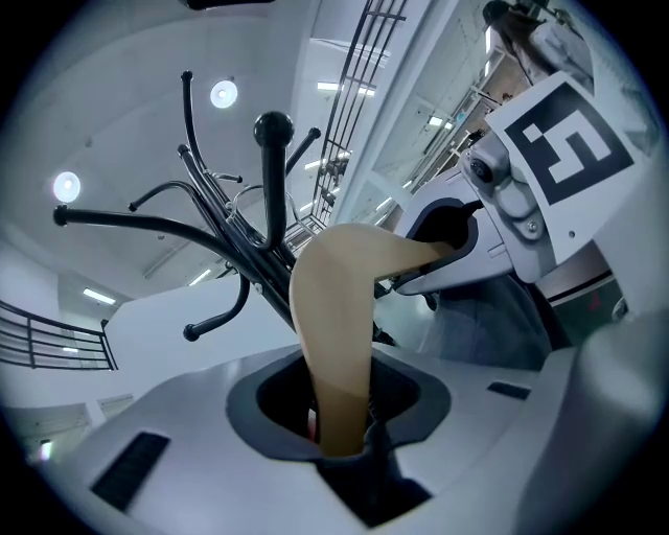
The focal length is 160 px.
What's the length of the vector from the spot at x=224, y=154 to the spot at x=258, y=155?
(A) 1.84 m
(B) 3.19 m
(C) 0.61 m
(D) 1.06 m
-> D
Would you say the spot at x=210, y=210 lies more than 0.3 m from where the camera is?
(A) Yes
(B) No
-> B
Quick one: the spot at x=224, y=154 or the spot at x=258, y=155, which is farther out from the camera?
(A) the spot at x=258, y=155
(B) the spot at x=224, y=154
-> A
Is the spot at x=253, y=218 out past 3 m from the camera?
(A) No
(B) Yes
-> B
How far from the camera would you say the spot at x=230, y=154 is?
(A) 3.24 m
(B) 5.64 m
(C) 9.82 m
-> A
